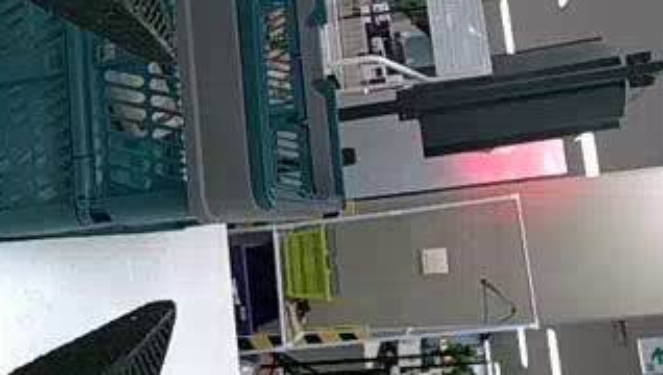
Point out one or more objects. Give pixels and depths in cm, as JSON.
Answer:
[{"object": "basket", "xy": [213, 78], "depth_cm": 32.9}]

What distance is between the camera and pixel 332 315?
2.380 meters

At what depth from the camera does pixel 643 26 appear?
288.0 centimetres

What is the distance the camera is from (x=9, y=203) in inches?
14.23

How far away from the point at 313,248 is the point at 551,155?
128.6 centimetres

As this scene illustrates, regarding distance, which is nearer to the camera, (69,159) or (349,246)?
(69,159)

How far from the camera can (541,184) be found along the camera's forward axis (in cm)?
219.8

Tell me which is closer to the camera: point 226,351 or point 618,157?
point 226,351

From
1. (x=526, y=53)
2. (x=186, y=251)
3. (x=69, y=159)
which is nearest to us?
(x=69, y=159)

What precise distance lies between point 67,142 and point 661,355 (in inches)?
143.91

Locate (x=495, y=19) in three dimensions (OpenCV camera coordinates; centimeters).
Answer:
(229.5, -235.3, 615.2)

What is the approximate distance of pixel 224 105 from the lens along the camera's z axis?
327 mm

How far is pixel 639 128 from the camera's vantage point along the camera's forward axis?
10.193 feet

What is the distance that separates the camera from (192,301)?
27.55 inches

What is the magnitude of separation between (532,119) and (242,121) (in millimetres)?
1486

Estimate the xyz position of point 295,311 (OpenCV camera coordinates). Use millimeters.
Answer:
(-165, 574, 2121)

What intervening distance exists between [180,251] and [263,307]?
1.567 m

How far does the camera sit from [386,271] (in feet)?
7.635
